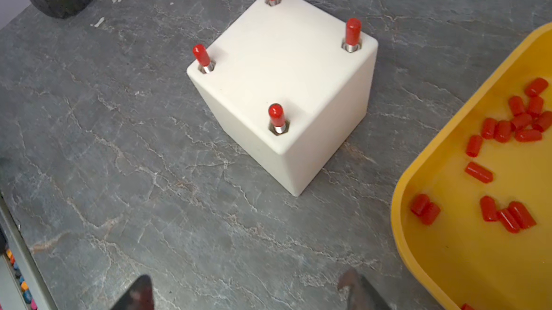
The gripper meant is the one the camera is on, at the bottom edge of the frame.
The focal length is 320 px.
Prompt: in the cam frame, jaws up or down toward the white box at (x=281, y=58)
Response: up

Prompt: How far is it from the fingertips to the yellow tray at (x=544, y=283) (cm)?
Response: 26.5

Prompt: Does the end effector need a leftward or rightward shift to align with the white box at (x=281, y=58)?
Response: right

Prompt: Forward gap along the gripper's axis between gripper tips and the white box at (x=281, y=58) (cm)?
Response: 17.3

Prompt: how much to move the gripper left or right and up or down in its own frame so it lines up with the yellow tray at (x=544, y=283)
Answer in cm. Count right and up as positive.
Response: (21.7, -11.9)

